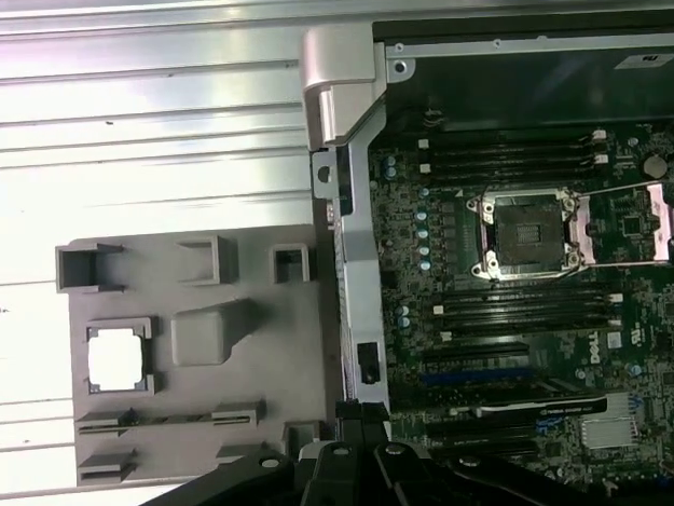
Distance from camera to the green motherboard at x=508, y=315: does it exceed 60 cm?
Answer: No.
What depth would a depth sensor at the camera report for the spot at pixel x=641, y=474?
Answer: 35.8 cm.
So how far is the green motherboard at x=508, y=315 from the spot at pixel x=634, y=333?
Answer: 11.2 cm.
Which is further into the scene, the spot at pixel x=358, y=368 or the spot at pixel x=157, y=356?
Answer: The spot at pixel x=157, y=356.
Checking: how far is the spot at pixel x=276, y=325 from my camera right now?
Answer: 36.5 cm.
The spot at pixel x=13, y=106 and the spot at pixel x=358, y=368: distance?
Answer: 39.0 cm.
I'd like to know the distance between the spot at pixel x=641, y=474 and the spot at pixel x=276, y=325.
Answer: 33.5 cm.
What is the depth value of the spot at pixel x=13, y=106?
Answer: 37.5 cm.
